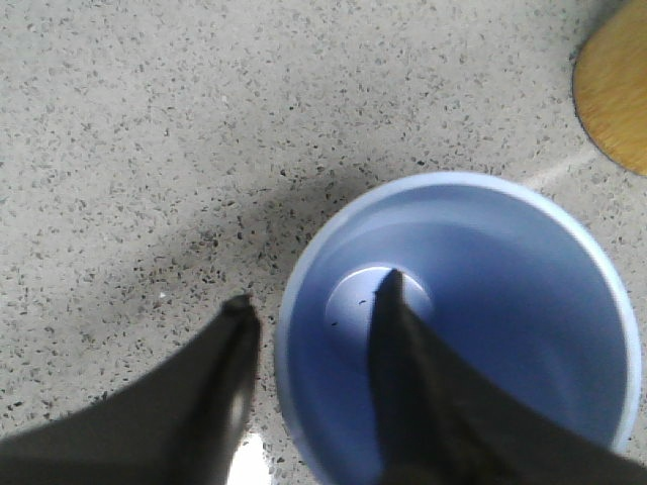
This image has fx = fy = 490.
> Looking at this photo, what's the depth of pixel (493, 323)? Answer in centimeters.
In camera coordinates, pixel (493, 323) has a depth of 15.8 cm.
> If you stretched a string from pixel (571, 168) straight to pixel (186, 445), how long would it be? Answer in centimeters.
Taking depth into account, pixel (571, 168) and pixel (186, 445) are 20.8 cm apart.
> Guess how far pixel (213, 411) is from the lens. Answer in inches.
The depth of pixel (213, 411) is 3.3 in.
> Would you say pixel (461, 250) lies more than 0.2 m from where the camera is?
No.
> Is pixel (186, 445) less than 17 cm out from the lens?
Yes.
